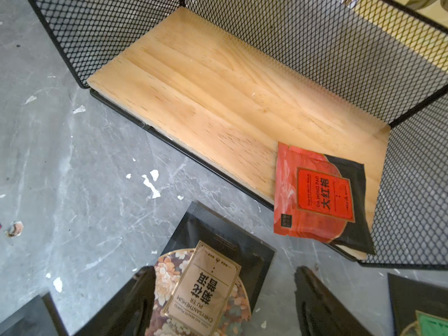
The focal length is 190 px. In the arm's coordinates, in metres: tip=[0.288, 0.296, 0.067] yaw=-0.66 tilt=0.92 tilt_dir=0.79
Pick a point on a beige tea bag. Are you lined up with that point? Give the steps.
Beige tea bag: at (203, 291)
Going straight down, the gripper lands at: (214, 273)
Error right in the image ≈ -0.007 m
Error up in the image ≈ -0.011 m
Image right, in the arm's axes = (cos(yaw), sin(yaw)) = (cos(-0.66), sin(-0.66)) = (0.790, -0.613)
Image up, in the arm's axes = (-sin(yaw), cos(yaw)) = (0.613, 0.790)
Move = error right × image right + error up × image up = -0.007 × (0.790, -0.613) + (-0.011) × (0.613, 0.790) = (-0.012, -0.004) m
Target = tip + move = (0.288, 0.296) + (-0.012, -0.004) = (0.276, 0.292) m
Distance to move = √((-0.012)² + (-0.004)²) = 0.013 m
Lined up (within 0.02 m)? 0.013 < 0.02, so yes
